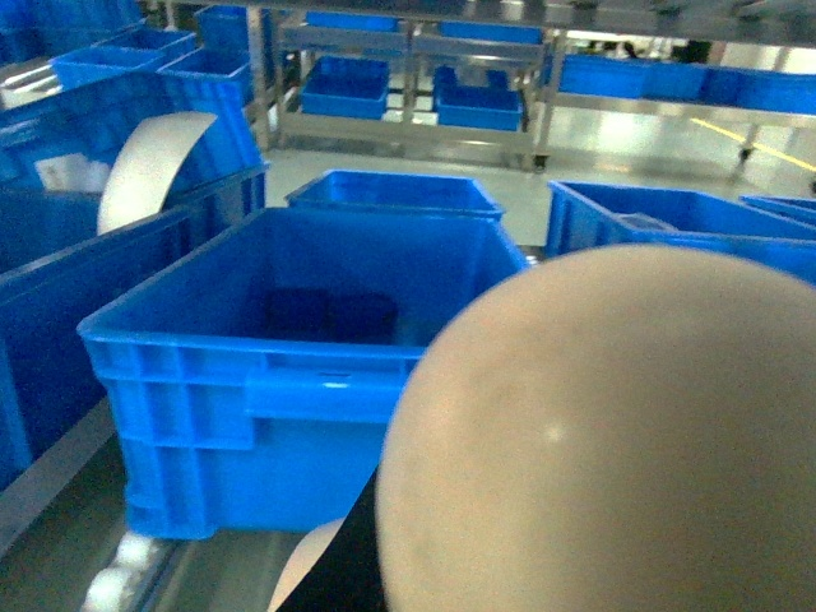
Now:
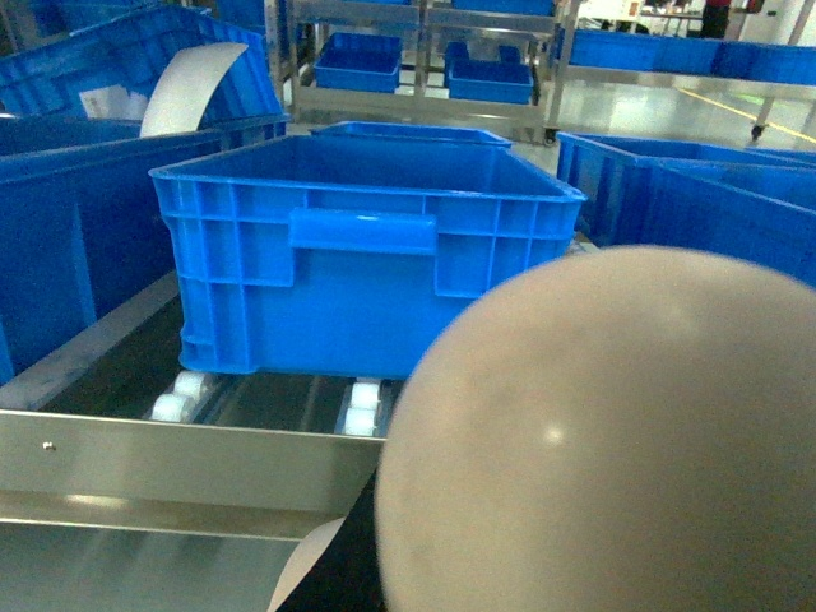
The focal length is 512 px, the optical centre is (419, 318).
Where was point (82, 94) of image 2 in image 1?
[38, 163]
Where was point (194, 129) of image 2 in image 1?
[156, 212]
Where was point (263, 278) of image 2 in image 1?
[218, 440]
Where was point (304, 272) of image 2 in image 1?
[266, 432]
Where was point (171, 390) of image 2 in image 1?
[112, 561]
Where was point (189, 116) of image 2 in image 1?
[150, 200]
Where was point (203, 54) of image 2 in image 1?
[168, 127]
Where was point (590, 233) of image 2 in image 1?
hidden
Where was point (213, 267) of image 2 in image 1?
[159, 429]
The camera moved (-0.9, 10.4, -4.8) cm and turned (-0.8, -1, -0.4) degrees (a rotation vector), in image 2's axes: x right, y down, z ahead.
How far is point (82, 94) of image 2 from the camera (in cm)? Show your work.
In image 1: (38, 163)
Lens distortion: small
Without the rotation = (38, 163) rotated by (0.8, 1, 0.4) degrees = (51, 155)
Shift in y = 155 - 94 = 61 px
Pixels from centre = 155 - 318 = -163 px
Depth = (focal length · move down - pixels from centre · move ahead) / shift = (512 · 10.4 - (-163) · (-4.8)) / 61 = (5324.8 - 782.4) / 61 = 4542.4 / 61 = 74.5 cm
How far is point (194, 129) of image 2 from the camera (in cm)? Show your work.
In image 1: (156, 212)
Lens distortion: small
Without the rotation = (156, 212) rotated by (0.8, 1, 0.4) degrees = (167, 204)
Shift in y = 204 - 129 = 75 px
Pixels from centre = 204 - 318 = -114 px
Depth = (focal length · move down - pixels from centre · move ahead) / shift = (512 · 10.4 - (-114) · (-4.8)) / 75 = (5324.8 - 547.2) / 75 = 4777.6 / 75 = 63.7 cm
